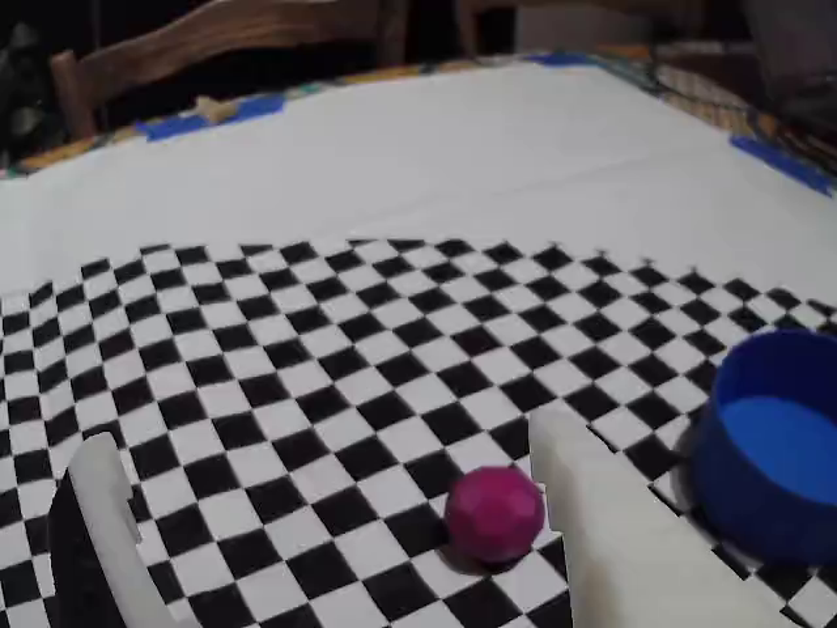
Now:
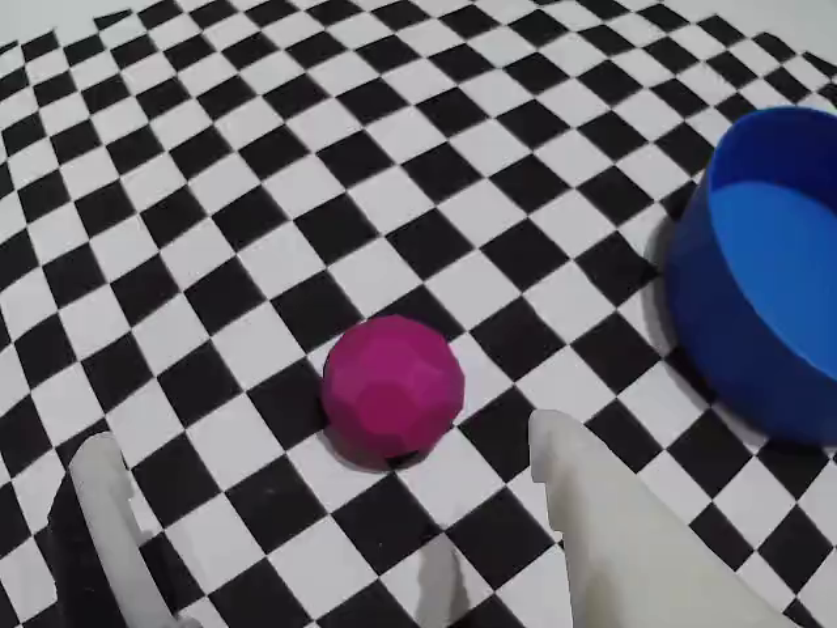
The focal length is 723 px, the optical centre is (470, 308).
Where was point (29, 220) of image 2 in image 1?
[197, 385]
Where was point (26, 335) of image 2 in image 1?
[195, 463]
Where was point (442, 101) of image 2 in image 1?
[528, 345]
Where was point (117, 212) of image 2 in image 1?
[275, 394]
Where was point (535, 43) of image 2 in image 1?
[597, 306]
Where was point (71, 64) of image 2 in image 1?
[224, 278]
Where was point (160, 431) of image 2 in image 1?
[311, 538]
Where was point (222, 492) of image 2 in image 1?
[360, 580]
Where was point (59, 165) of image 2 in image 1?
[223, 352]
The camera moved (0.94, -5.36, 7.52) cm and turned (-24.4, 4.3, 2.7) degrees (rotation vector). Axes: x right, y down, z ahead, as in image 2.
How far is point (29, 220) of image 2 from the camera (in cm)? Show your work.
In image 1: (197, 385)
Lens distortion: too large to triangulate
Depth by eye ≈ 20.6 cm
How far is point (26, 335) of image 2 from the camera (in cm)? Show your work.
In image 1: (195, 463)
Lens distortion: too large to triangulate
Depth by eye ≈ 18.5 cm
